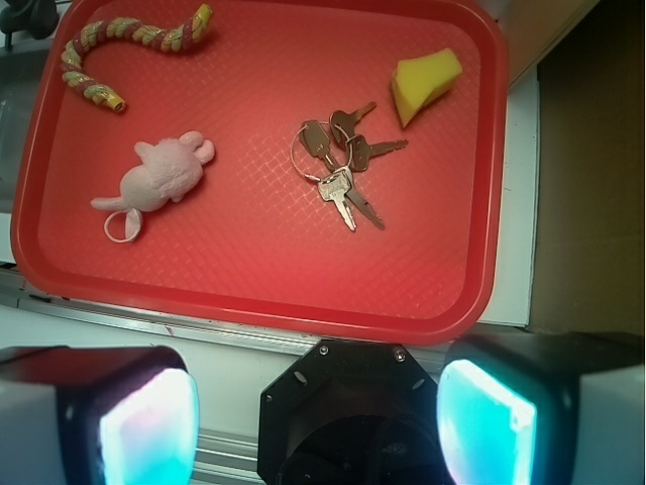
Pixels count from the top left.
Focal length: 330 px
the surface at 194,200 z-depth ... 28.5 centimetres
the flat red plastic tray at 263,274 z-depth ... 28.1 centimetres
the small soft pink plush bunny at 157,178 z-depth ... 25.4 centimetres
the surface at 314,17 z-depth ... 29.3 centimetres
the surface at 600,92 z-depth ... 21.3 centimetres
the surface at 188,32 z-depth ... 27.1 centimetres
